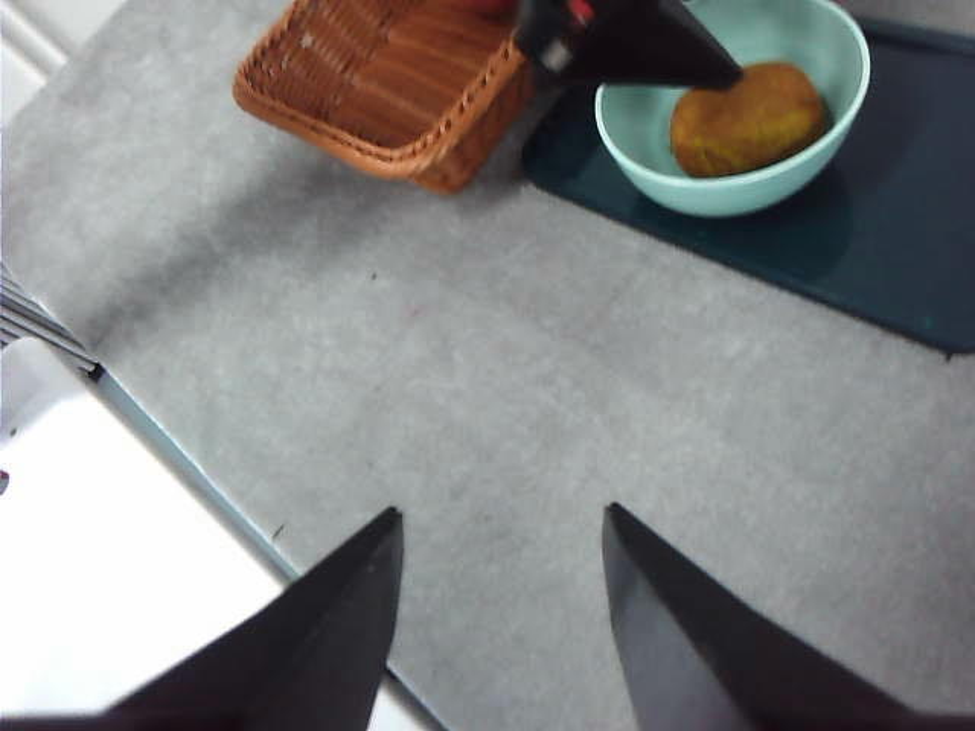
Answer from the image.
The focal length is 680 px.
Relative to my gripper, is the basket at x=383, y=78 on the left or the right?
left
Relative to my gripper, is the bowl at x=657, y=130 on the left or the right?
right
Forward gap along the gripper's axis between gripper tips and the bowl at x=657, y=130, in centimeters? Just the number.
28.2
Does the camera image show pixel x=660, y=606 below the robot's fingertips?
yes
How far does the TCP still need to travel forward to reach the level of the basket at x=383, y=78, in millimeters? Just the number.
414
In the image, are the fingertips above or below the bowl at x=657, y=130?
below
